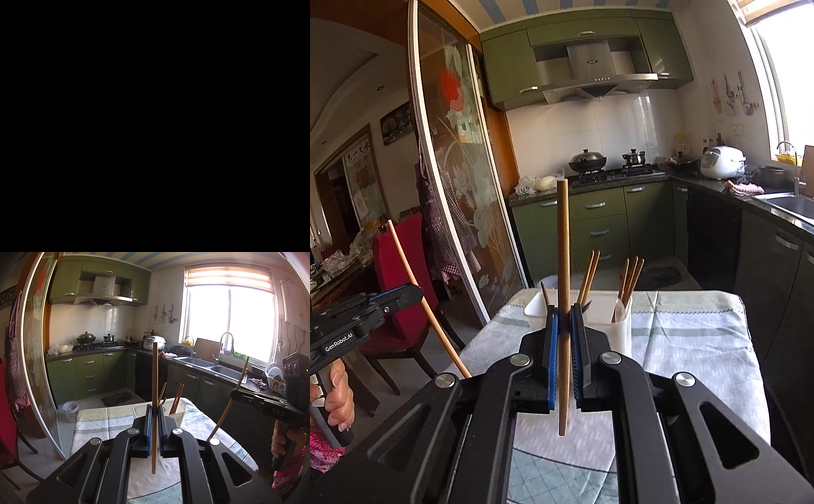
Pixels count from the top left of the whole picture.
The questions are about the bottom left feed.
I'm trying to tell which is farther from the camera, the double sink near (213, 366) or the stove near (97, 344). the stove
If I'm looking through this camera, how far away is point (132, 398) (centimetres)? 191.3 centimetres
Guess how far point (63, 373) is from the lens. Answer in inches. 49.6 inches
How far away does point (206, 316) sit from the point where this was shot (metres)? 1.438 metres
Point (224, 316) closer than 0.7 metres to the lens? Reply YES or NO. NO
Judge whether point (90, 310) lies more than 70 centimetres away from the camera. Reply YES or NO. YES
